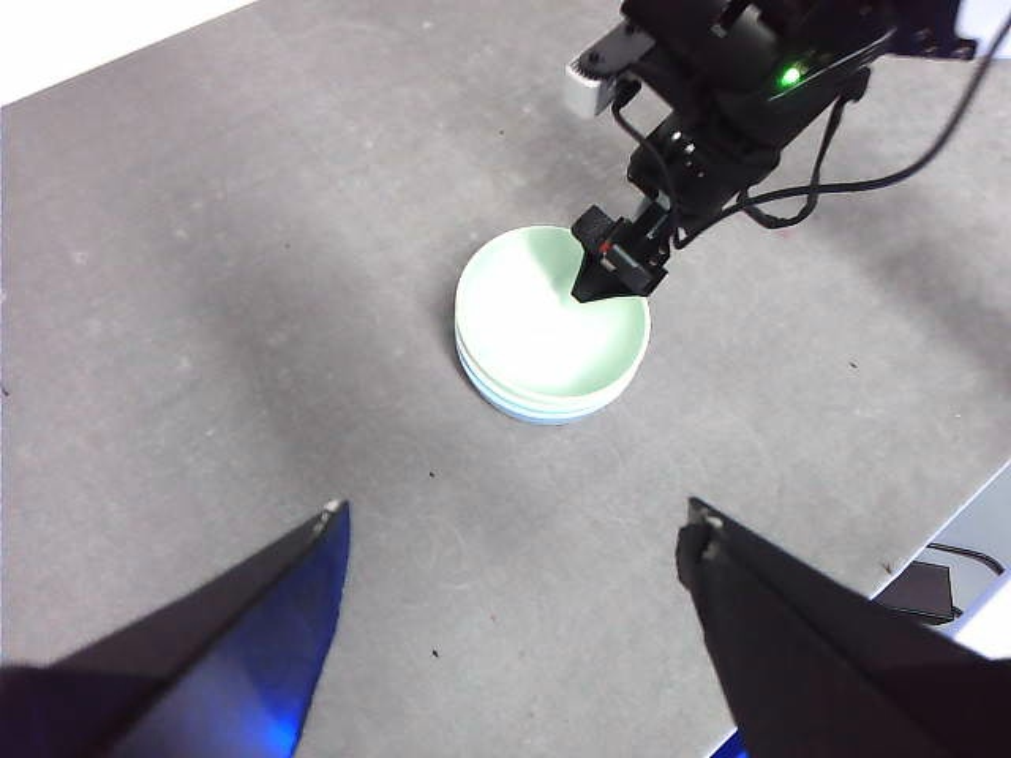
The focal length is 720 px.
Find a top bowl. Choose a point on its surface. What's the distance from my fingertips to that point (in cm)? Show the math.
Where the fingertips would meet: pixel (516, 524), depth ≈ 13.3 cm
Top bowl: pixel (559, 351), depth ≈ 52.4 cm
Forward = object depth - fingertip depth = 52.4 - 13.3 = 39.1 cm
Right of the fingertips ≈ 3.2 cm
Down from the fingertips ≈ -4.8 cm
Total distance = sqrt(forward^2 + right^2 + down^2) = sqrt(39.1^2 + 3.2^2 + (-4.8)^2) = 39.5 cm
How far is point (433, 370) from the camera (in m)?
0.57
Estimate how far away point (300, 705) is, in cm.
10.8
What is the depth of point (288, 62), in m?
0.71
